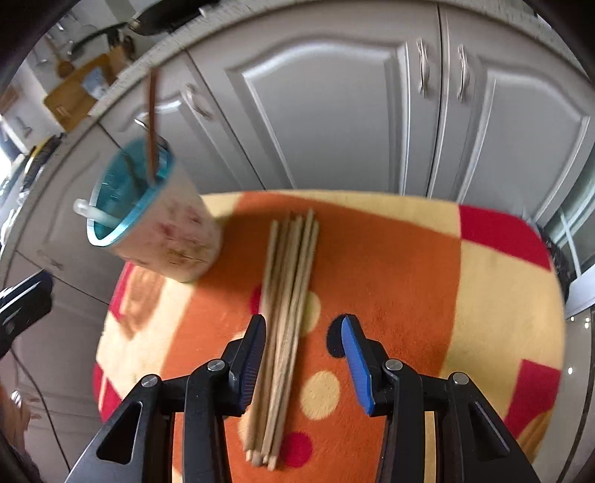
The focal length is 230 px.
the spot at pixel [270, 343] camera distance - 0.183 meters.
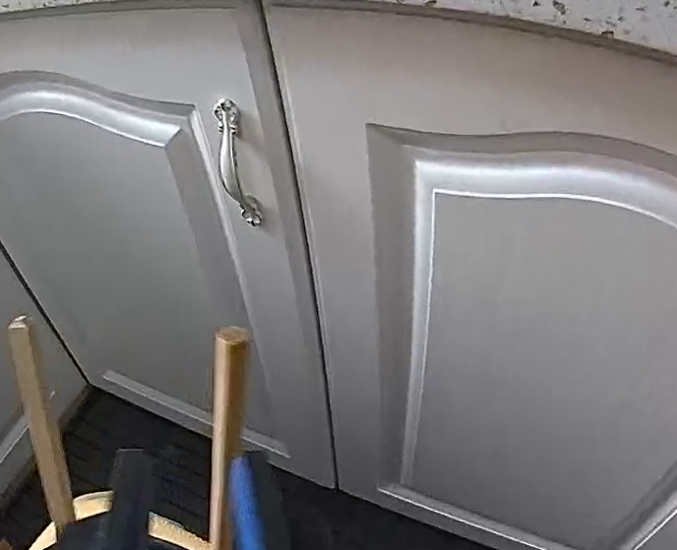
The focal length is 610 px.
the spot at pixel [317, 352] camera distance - 0.562 meters.
